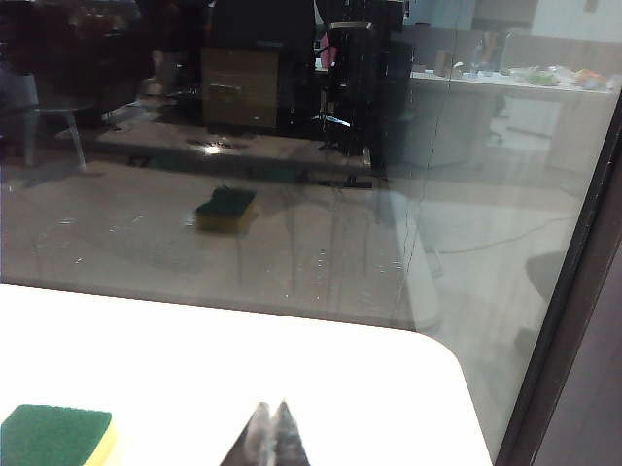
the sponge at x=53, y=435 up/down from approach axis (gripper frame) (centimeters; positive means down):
18.6
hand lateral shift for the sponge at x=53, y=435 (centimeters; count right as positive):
-16.7
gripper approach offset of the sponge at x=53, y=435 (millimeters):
113
